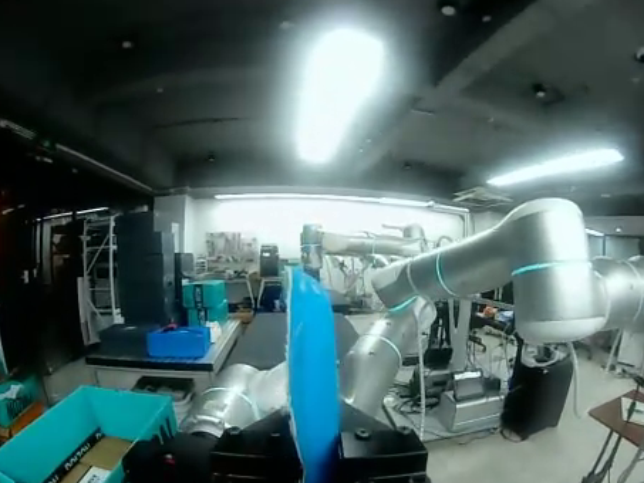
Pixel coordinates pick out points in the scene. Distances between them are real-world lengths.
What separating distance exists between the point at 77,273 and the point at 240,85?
117.06 inches

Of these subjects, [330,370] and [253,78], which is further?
[253,78]

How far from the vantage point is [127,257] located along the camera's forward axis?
152.6cm

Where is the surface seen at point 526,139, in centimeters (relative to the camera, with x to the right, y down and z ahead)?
(265.2, -147.0, 315.0)

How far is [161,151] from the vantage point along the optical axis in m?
4.373

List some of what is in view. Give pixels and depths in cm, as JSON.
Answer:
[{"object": "insole", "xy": [312, 421], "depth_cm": 8.0}]

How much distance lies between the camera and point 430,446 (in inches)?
57.10

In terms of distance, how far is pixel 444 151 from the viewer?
4224 millimetres

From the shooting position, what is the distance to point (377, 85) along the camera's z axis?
259.6cm

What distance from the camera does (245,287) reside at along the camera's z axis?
545.8 cm

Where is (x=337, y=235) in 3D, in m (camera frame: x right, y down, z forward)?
(0.072, -0.030, 1.377)

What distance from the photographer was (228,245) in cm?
552.0

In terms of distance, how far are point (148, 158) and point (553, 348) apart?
540.9 cm

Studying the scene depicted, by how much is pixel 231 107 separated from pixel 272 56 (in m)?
1.275

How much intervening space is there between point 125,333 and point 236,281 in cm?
425.2

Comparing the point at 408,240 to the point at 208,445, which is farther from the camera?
the point at 408,240

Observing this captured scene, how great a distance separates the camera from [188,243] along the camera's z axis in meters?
5.374

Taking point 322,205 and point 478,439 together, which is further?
point 322,205
